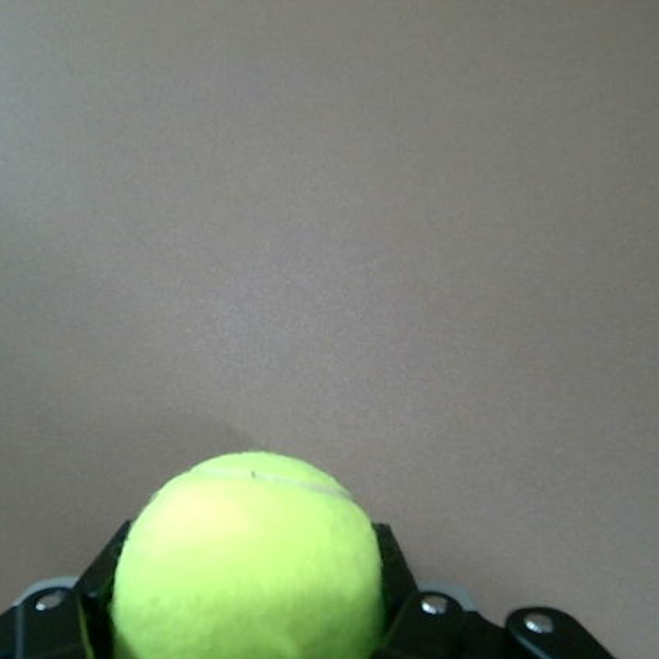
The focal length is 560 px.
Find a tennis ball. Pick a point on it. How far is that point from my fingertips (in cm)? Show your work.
Where the fingertips would meet: pixel (260, 550), depth ≈ 16.4 cm
Tennis ball: pixel (251, 582), depth ≈ 11.0 cm
Ahead = object depth − fingertip depth = 11.0 − 16.4 = -5.4 cm
Right of the fingertips ≈ 0.2 cm
Down from the fingertips ≈ -1.3 cm
Distance = √(ahead² + right² + down²) = √((-5.4)² + 0.2² + (-1.3)²) = 5.6 cm
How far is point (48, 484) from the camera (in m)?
0.177
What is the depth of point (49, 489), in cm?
17.6
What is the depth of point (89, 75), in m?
0.218
